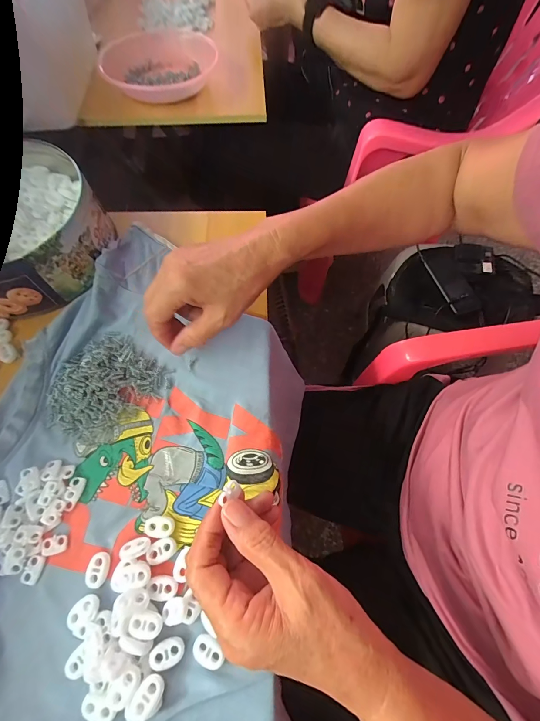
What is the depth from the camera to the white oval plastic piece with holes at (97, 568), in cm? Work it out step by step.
Edge pixels: (103, 551), (91, 589)
True size parallel to the image plane ≈ 3.0 cm
Apparent size = √((103 − 91)² + (589 − 551)²) = 40 px
Focal length ≈ 320 px
Distance = focal length × true size / apparent size = 320 × 3.0 / 40 = 24.0 cm
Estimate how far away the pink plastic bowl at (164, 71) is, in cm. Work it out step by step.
Edge pixels: (97, 63), (217, 62)
True size parallel to the image plane ≈ 20.5 cm
Apparent size = √((217 − 97)² + (63 − 62)²) = 120 px
Distance = focal length × true size / apparent size = 320 × 20.5 / 120 = 54.7 cm
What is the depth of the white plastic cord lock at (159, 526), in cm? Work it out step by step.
Edge pixels: (144, 527), (174, 527)
True size parallel to the image plane ≈ 2.4 cm
Apparent size = 174 − 144 = 30 px
Distance = focal length × true size / apparent size = 320 × 2.4 / 30 = 25.6 cm
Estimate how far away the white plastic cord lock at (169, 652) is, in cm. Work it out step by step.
Edge pixels: (149, 666), (184, 642)
True size parallel to the image plane ≈ 2.8 cm
Apparent size = √((184 − 149)² + (666 − 642)²) = 42 px
Distance = focal length × true size / apparent size = 320 × 2.8 / 42 = 21.3 cm
